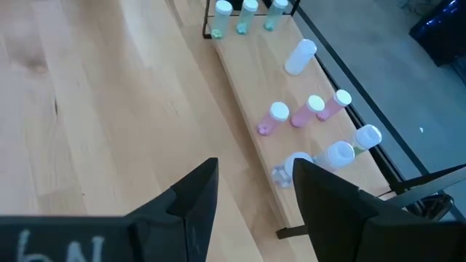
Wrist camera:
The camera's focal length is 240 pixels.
Determine whether the pink bottle at (275, 117) lies to the right or left of the gripper in image coordinates.
right
which way must the white bottle at (304, 51) travel sideways to end up centred in the photo?
left
Up or down: which image direction moves the gripper away from the white bottle at (304, 51)?
down
To reach the pink bottle at (275, 117), which vertical direction in the picture must the white bottle at (304, 51) travel?
down
